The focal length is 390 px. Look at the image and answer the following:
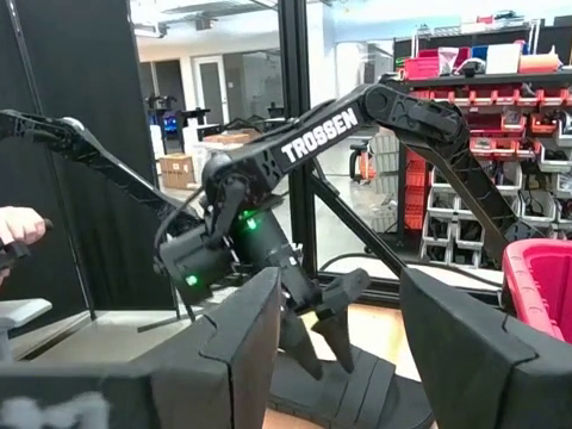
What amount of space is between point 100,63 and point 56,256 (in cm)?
100.5

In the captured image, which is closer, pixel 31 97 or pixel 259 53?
pixel 31 97

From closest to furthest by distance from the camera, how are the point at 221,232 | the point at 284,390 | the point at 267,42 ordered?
the point at 221,232 < the point at 284,390 < the point at 267,42

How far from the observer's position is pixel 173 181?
4.707 m

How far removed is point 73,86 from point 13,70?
278mm

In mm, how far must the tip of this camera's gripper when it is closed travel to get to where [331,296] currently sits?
286

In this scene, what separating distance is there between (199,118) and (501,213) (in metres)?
5.022

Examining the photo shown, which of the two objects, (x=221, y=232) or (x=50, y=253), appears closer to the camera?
(x=221, y=232)

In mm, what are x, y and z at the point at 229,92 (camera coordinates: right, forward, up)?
(-756, 5221, 1643)

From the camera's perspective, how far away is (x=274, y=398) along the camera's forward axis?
1.514 ft

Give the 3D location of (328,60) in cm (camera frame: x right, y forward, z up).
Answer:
(56.8, 511.5, 205.6)

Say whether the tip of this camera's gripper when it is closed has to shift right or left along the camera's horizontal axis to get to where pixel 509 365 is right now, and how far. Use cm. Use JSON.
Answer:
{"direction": "right", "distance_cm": 1.9}

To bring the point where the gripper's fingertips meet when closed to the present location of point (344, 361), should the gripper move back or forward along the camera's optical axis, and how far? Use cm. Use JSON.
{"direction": "forward", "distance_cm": 31.9}

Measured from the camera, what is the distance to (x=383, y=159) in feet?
8.587

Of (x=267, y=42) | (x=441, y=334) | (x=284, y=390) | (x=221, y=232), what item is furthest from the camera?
(x=267, y=42)

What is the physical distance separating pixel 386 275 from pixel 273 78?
479.5 cm

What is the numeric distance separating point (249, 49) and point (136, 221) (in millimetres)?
3778

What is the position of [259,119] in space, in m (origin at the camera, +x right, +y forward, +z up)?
(-0.351, 5.155, 1.260)

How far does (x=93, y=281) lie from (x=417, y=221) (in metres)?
1.947

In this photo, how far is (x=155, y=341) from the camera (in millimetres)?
1976

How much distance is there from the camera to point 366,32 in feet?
15.760

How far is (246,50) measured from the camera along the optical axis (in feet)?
16.601

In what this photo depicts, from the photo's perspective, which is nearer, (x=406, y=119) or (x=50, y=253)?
(x=406, y=119)

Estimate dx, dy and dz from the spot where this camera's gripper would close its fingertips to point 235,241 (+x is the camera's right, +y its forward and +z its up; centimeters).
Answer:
(-7.0, 31.4, -1.0)

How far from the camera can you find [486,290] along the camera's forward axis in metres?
0.655

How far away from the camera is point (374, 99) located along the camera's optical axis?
16.66 inches

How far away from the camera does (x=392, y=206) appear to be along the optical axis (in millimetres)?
2856
